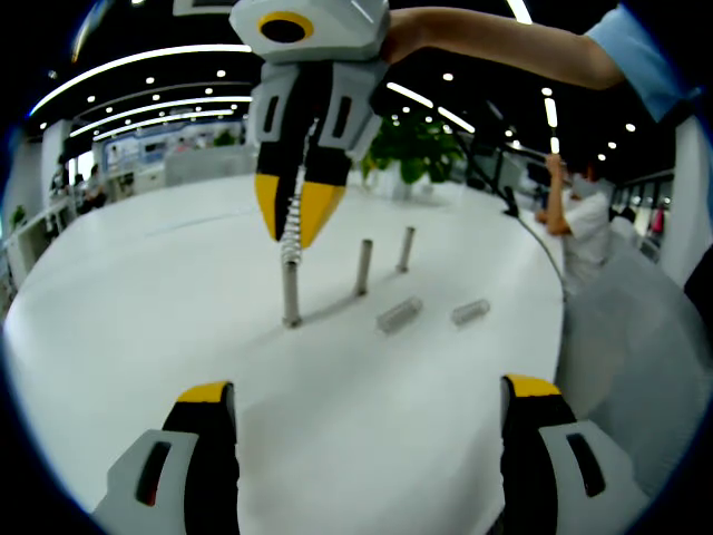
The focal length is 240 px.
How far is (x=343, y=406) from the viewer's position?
13.5 centimetres

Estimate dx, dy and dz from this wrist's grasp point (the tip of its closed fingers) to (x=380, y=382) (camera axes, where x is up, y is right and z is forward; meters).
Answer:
(-0.019, 0.008, 0.040)

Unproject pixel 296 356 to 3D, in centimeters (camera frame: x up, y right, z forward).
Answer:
(-6.2, -5.0, 16.6)

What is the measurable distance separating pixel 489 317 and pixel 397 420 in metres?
0.169

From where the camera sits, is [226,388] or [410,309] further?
[410,309]

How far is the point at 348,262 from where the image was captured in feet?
1.005

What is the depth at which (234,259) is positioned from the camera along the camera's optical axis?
10.87 inches

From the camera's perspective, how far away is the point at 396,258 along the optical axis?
0.339 meters

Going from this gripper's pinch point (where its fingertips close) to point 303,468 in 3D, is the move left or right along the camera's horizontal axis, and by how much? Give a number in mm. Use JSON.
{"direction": "left", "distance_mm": 36}

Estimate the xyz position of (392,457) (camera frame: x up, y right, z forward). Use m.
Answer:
(-0.106, 0.017, 0.106)

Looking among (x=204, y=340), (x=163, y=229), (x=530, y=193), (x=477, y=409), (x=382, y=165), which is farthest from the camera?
(x=530, y=193)

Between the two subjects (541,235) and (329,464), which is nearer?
(329,464)

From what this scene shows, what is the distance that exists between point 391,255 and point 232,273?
21.8 cm

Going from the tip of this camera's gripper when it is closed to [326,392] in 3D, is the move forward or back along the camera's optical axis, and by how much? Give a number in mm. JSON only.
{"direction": "forward", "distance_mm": 27}

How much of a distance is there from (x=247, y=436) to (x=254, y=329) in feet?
0.314

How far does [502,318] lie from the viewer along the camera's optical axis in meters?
0.238

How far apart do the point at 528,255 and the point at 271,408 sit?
56.4 centimetres

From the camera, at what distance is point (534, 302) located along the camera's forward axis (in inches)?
10.83

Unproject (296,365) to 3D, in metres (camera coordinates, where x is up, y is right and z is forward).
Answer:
(-0.067, -0.049, 0.159)

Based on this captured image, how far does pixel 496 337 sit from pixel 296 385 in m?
0.192

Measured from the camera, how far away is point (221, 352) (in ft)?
0.498

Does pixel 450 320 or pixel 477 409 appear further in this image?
pixel 450 320

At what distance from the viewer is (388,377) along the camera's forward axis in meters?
0.160

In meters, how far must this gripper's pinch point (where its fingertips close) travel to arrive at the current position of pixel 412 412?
0.048

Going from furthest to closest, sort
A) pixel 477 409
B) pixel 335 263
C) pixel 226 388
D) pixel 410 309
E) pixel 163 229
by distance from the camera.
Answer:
pixel 163 229
pixel 335 263
pixel 410 309
pixel 477 409
pixel 226 388

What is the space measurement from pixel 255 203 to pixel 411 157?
439mm

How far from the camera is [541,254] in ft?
1.611
